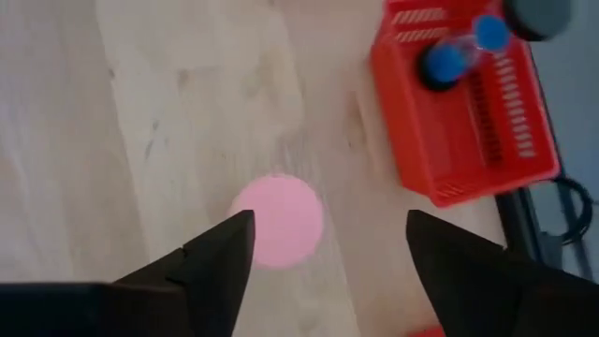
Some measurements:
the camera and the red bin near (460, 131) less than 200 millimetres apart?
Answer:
No.
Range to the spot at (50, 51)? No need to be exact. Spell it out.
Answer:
Two hundred eleven millimetres.
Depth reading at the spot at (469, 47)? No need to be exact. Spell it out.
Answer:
Two hundred thirty millimetres.
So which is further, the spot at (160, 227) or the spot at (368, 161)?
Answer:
The spot at (368, 161).
